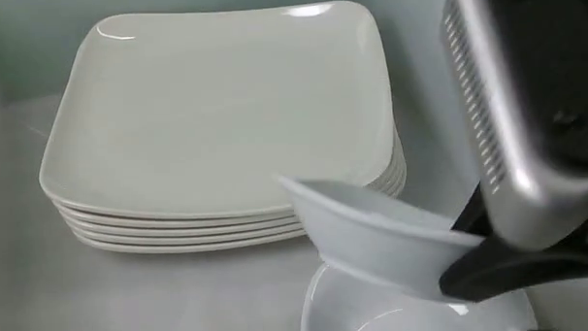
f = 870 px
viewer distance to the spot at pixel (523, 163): 229mm
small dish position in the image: (369, 234)
